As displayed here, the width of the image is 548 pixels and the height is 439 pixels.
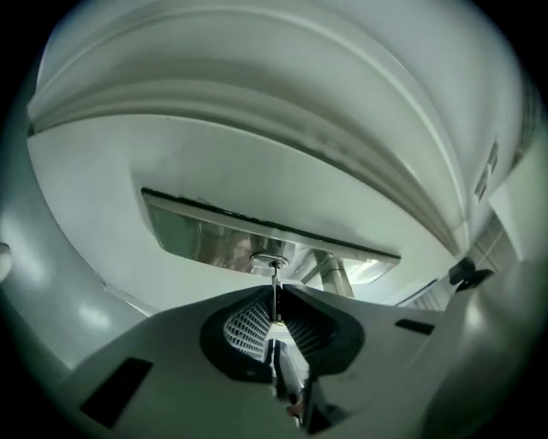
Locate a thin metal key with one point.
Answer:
(275, 284)

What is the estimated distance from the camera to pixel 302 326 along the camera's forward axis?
0.079m

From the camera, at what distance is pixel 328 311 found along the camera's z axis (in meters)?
0.059

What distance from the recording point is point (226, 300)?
2.80 inches

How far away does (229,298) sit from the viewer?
7.4 cm

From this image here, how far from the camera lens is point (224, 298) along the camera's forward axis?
0.073 metres

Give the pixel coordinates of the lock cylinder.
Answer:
[269,256]
